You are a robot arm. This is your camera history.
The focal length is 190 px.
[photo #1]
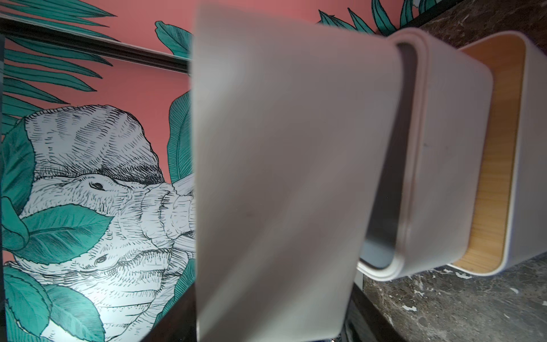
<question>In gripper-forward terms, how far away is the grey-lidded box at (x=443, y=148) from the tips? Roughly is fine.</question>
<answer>Roughly 1 inch.</answer>
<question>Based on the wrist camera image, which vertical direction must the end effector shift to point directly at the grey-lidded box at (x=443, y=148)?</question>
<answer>Up.</answer>
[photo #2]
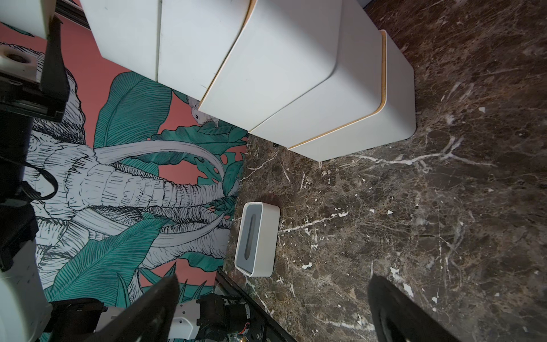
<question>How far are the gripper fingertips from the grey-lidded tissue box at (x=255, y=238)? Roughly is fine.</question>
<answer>Roughly 17 inches.</answer>
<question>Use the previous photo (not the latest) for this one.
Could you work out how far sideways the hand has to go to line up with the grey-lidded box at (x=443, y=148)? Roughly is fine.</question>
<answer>3 inches right.</answer>
